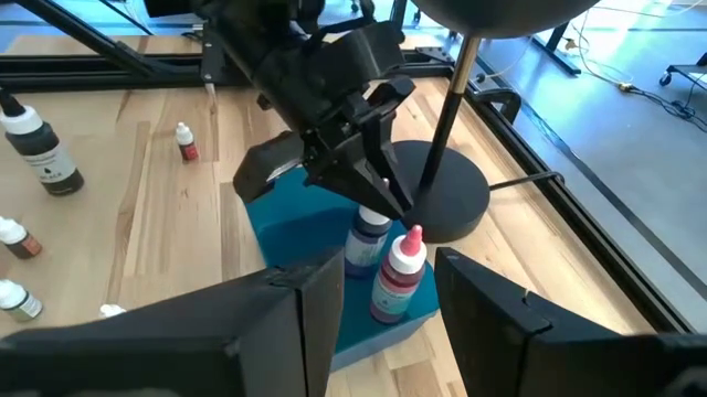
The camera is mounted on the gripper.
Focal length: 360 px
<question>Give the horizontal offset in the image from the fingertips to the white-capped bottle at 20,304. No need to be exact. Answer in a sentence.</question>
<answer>Measured left/right from the fingertips, the white-capped bottle at 20,304 sits 282mm to the left.</answer>
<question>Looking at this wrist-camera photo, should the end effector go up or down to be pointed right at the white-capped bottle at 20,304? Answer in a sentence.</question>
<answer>Aiming the end effector at the white-capped bottle at 20,304 requires, in the camera image, a move down.</answer>
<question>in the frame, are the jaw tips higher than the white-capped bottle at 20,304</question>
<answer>Yes.</answer>
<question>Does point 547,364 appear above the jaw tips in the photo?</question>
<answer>No.</answer>
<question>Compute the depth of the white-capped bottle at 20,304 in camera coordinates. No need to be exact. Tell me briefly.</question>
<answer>The white-capped bottle at 20,304 is at a depth of 282mm.</answer>
